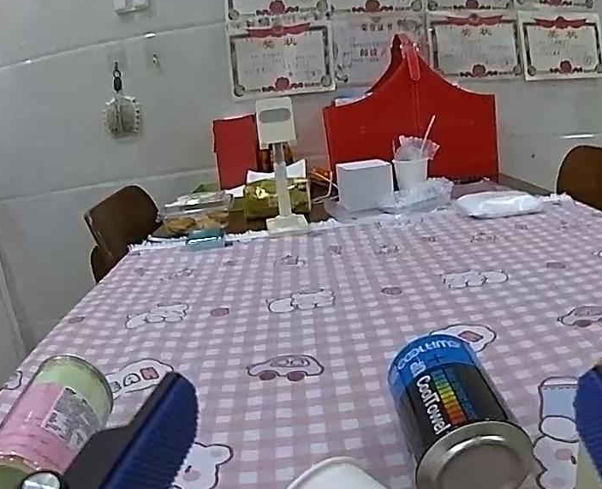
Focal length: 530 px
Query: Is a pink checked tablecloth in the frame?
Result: Yes.
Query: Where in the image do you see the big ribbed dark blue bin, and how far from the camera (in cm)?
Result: The camera can't see the big ribbed dark blue bin from here.
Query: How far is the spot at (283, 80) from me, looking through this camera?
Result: Approx. 137.7 centimetres.
